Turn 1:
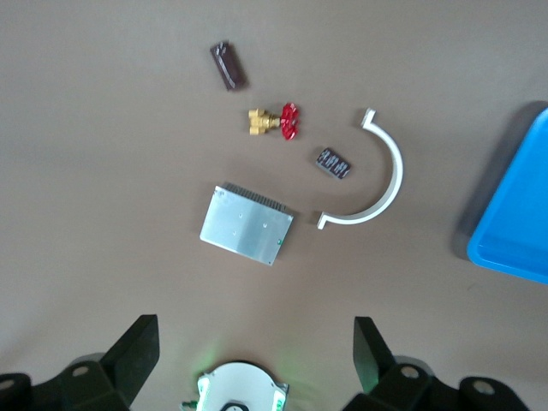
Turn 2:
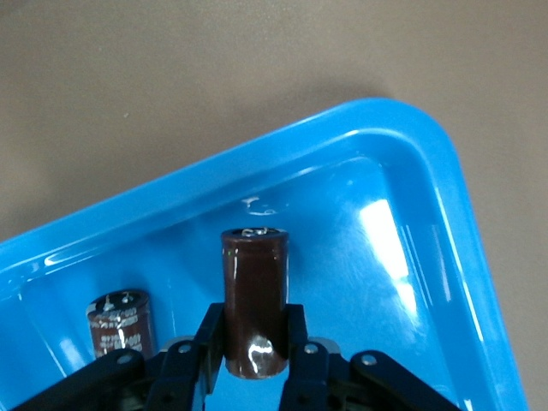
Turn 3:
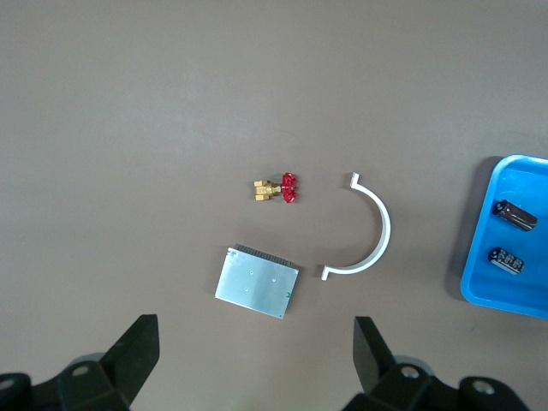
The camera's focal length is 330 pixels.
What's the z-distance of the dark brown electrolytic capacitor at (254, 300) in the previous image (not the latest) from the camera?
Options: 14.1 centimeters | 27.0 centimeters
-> 14.1 centimeters
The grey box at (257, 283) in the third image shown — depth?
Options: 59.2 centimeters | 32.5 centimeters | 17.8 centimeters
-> 59.2 centimeters
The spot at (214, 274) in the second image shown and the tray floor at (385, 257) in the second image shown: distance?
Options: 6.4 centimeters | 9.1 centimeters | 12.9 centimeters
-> 9.1 centimeters
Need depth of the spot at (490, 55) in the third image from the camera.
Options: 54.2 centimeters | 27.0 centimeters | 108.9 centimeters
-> 54.2 centimeters
